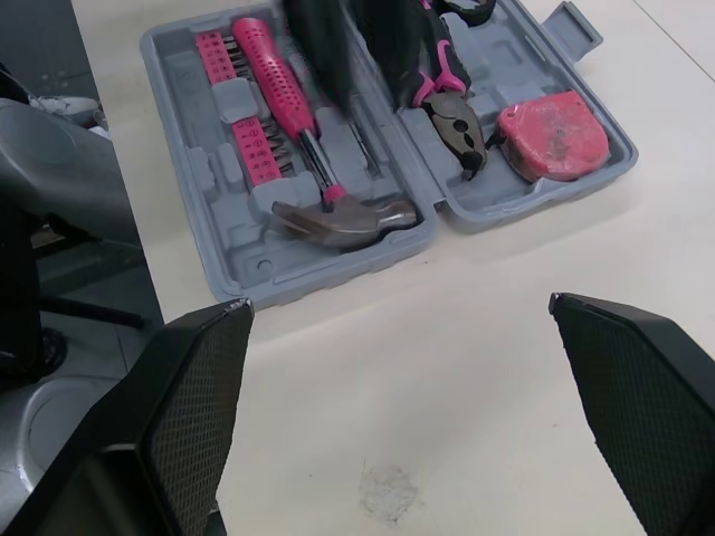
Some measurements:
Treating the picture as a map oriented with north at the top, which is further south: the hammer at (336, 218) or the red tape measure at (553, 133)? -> The hammer
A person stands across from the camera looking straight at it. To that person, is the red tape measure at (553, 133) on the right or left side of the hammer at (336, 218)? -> Left
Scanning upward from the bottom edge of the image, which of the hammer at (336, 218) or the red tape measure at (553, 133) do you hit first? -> The hammer
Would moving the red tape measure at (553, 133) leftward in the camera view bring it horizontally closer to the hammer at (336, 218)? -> Yes
